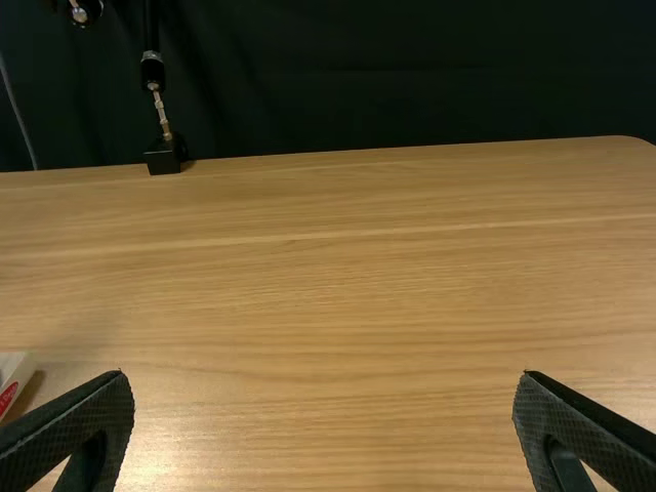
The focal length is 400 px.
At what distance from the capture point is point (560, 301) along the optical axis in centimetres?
31.8

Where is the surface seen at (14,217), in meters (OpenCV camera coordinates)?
(-0.387, -0.038, 0.497)

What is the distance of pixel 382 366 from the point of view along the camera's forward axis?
27.7cm

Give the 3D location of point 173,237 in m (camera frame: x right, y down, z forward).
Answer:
(-0.161, -0.011, 0.434)

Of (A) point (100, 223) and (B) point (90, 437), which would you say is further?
(A) point (100, 223)

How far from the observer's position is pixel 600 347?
0.28 m

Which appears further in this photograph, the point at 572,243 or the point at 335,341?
the point at 572,243

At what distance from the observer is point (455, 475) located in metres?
0.21

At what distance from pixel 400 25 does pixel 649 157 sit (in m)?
0.40

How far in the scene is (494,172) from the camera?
1.693 feet

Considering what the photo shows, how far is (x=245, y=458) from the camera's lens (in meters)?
0.23

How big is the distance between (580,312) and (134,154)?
0.71 metres

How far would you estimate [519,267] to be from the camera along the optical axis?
356 millimetres

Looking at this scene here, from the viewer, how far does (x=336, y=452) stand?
229 millimetres

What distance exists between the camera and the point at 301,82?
2.177 feet

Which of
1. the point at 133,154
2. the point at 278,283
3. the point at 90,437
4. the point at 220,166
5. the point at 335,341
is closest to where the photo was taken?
the point at 90,437

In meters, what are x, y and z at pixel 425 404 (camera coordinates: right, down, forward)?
(0.066, 0.099, 0.251)

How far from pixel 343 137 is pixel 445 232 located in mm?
360

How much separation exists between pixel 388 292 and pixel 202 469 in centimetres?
19.1

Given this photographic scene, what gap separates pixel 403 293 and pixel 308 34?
48.2cm

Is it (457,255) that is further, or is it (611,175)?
(611,175)

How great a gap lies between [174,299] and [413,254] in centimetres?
22.3

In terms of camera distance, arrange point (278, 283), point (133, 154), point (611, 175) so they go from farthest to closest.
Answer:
point (133, 154)
point (611, 175)
point (278, 283)
